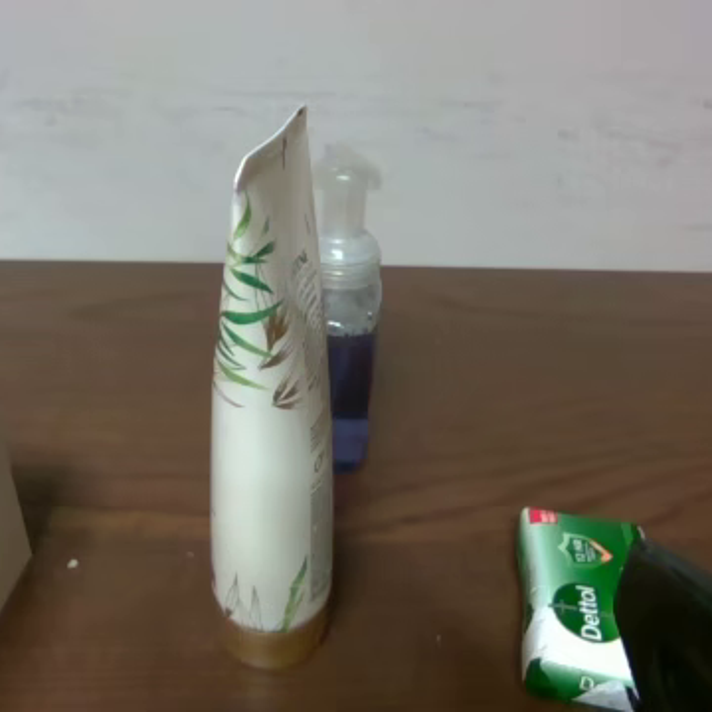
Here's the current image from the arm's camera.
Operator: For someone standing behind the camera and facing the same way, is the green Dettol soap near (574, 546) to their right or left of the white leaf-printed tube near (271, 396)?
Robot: right
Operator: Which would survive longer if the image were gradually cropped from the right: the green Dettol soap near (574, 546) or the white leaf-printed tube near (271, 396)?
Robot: the white leaf-printed tube
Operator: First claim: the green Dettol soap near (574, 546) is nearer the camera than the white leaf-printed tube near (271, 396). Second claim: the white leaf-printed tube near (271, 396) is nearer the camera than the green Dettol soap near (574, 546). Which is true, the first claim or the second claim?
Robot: the second claim
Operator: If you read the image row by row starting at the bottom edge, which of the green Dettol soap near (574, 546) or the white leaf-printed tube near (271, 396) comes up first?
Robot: the green Dettol soap
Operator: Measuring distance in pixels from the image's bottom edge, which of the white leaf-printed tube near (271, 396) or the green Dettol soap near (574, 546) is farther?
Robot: the white leaf-printed tube
